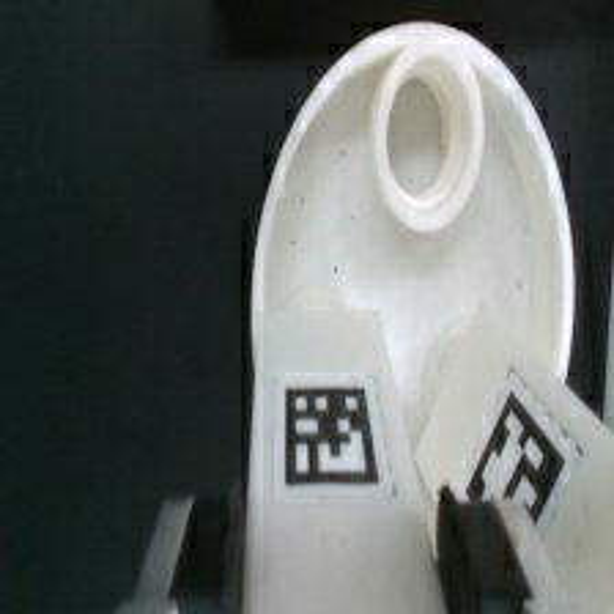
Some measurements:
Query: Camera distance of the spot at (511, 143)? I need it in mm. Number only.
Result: 158
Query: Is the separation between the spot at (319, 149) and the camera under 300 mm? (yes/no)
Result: Yes
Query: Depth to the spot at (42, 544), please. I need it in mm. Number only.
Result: 176
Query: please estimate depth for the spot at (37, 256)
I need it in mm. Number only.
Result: 162
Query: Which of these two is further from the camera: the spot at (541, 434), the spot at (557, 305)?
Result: spot at (557, 305)
